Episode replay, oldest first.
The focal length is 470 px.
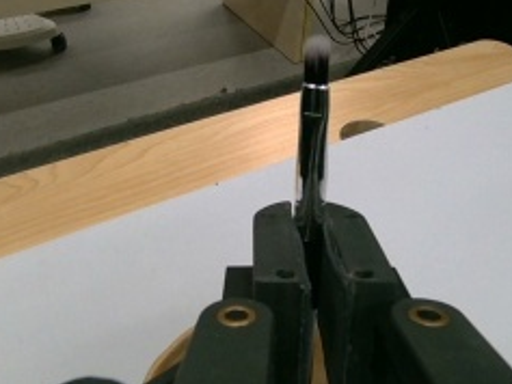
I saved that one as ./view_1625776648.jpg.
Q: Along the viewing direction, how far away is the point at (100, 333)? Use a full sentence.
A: Looking through the camera, the point at (100, 333) is about 0.231 m away.
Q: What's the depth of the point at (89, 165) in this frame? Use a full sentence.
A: From the viewpoint of this photo, the point at (89, 165) is 0.353 m away.
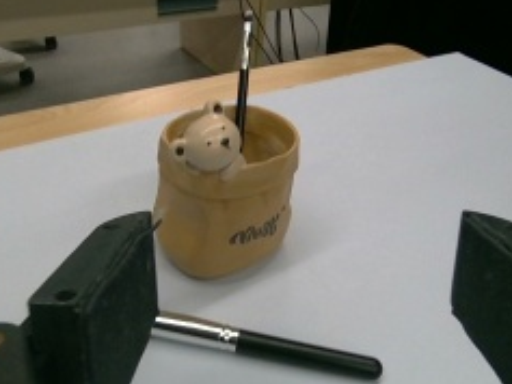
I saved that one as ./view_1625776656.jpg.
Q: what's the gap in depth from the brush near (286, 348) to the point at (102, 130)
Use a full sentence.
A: Along the optical axis, the point at (102, 130) is offset behind the brush near (286, 348) by 0.168 m.
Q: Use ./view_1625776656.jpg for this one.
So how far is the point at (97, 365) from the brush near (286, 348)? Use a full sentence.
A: The segment joining the point at (97, 365) and the brush near (286, 348) has a length of 0.176 m.
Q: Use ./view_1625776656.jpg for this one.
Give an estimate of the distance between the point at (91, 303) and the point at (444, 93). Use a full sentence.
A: Measured point to point, the point at (91, 303) and the point at (444, 93) are 0.529 m apart.
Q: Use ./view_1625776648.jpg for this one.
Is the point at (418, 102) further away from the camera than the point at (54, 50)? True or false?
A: False
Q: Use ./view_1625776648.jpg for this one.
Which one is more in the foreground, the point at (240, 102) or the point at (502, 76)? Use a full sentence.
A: Weighing the point at (240, 102) against the point at (502, 76) for camera distance, the nearer is the point at (502, 76).
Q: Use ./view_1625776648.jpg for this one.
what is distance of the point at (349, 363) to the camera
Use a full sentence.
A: The scene depth at the point at (349, 363) is 0.079 m.
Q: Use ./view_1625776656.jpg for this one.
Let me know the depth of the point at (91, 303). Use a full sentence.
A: The point at (91, 303) is at a depth of 0.068 m.
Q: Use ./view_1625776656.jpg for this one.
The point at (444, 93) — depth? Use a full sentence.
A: The distance between the lens and the point at (444, 93) is 0.526 m.
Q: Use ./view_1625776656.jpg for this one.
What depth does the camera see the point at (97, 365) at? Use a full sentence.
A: The depth of the point at (97, 365) is 0.070 m.
